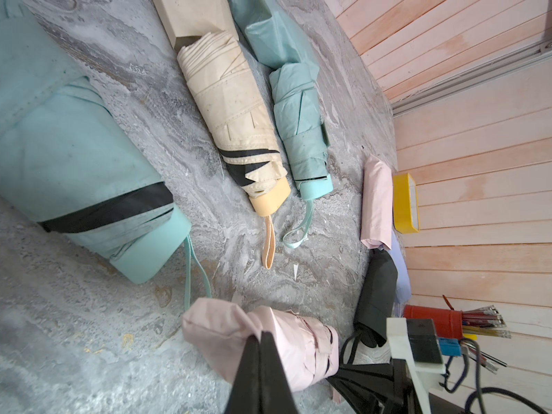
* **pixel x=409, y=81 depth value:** 733 mm
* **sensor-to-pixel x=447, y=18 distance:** 557 mm
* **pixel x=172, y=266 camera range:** 175 mm
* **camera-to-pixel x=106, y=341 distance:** 137 mm
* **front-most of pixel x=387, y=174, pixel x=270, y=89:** Pixel x=270, y=89
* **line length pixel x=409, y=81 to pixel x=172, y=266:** 834 mm
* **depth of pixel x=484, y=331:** 528 mm
